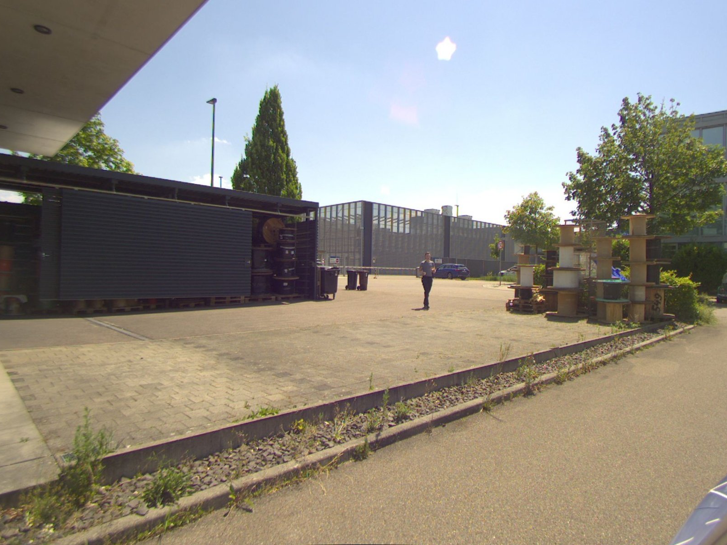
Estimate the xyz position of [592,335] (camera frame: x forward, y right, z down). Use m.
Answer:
(9.21, 4.67, 1.23)

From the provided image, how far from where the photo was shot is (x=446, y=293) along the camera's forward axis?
20.8 metres

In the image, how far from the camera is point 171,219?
1317 cm

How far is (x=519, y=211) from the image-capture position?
33745 millimetres

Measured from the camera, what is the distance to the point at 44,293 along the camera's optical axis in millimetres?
11224

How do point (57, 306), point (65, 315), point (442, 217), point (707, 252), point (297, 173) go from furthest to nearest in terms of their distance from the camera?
point (442, 217) > point (707, 252) > point (297, 173) > point (57, 306) > point (65, 315)

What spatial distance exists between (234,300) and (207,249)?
2274 mm

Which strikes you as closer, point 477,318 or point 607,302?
point 477,318

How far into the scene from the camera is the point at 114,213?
478 inches

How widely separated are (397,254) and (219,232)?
47.5 metres

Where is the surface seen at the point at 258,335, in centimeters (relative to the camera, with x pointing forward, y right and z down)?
(827, -192, 112)

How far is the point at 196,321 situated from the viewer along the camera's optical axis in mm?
10176

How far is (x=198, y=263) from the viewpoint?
13726 mm

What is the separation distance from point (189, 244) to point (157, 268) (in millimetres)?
1152

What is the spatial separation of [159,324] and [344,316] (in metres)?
4.32

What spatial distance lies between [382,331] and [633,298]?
7.30 meters

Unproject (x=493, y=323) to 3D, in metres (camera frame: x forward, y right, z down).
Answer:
(10.94, 3.14, 1.18)

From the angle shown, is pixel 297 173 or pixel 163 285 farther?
pixel 297 173

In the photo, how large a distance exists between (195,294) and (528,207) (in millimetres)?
28213

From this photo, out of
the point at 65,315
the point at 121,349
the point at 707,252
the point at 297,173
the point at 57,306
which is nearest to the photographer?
the point at 121,349

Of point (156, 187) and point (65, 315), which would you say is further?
point (156, 187)

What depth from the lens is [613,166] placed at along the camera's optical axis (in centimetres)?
2492

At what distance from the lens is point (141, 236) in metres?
12.6
